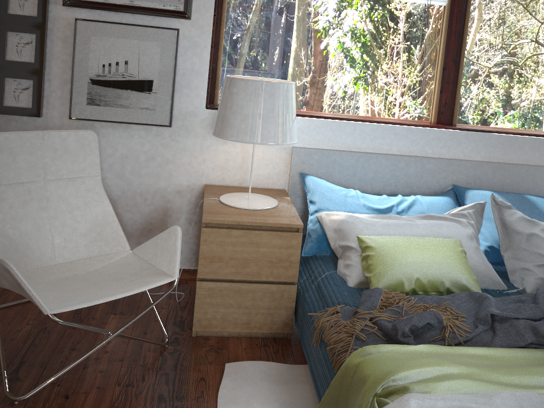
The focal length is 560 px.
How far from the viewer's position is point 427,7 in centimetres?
297

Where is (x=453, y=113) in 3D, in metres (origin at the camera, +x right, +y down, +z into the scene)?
(1.05, -0.52, 3.14)

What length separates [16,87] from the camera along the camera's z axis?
2714 mm

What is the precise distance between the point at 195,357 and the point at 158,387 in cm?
24

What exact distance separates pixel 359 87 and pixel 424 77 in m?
0.38

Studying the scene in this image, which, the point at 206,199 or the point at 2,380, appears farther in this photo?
the point at 206,199

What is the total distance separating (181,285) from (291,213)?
0.79 m

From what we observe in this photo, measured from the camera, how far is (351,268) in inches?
95.9

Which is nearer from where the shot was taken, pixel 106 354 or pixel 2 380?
pixel 2 380

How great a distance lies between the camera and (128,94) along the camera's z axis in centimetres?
277

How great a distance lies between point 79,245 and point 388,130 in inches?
64.7

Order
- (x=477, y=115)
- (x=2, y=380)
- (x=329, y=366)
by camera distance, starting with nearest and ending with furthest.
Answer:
(x=329, y=366), (x=2, y=380), (x=477, y=115)

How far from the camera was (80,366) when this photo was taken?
223cm

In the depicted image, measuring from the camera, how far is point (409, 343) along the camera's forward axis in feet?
6.17

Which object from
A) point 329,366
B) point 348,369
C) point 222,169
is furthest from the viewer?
point 222,169

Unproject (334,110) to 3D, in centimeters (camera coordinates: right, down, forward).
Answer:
(35, -52, 308)

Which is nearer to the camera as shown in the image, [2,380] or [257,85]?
[2,380]

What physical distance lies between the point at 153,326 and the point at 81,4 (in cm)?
154

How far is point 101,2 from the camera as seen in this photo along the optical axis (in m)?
2.64

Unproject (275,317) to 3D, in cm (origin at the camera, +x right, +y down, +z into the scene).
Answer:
(2, 48, 251)

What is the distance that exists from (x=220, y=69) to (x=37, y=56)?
35.6 inches

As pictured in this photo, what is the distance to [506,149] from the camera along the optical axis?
309cm

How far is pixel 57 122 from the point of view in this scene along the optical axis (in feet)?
9.22
